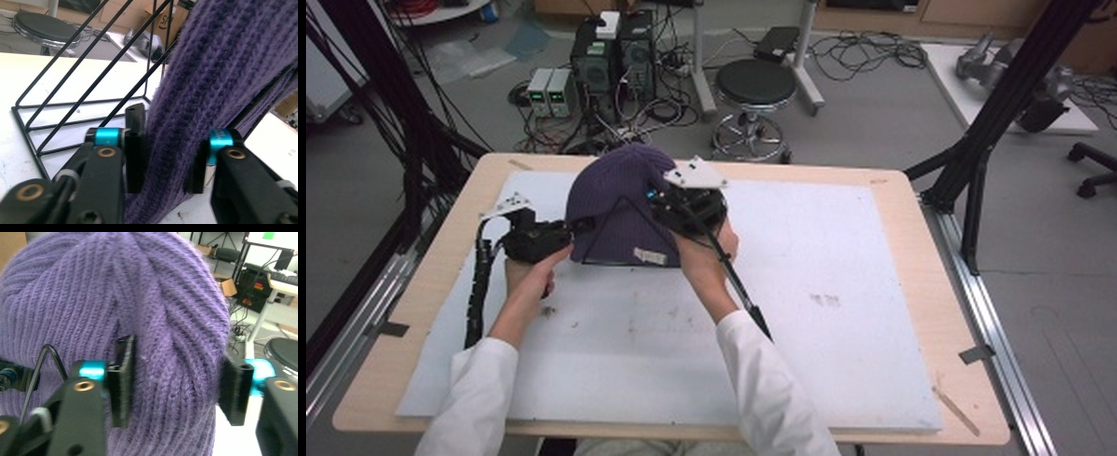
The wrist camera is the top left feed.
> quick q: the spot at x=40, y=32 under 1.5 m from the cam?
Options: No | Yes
Yes
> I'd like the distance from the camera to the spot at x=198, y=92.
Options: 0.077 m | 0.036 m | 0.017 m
0.077 m
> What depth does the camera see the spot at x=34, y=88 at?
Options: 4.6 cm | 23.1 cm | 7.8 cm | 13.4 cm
23.1 cm
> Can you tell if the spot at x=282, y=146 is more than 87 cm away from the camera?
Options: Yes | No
No
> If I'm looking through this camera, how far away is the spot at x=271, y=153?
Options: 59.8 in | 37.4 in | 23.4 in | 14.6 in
14.6 in
